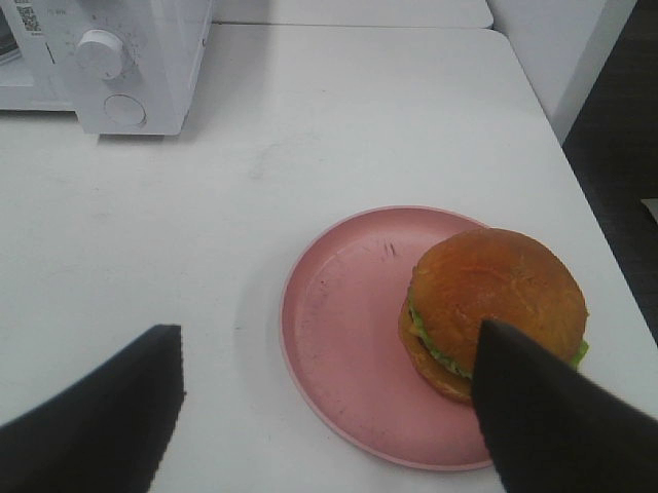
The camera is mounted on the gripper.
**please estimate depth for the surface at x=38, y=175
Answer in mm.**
~490 mm

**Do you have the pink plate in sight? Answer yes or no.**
yes

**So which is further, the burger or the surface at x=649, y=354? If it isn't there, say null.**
the surface at x=649, y=354

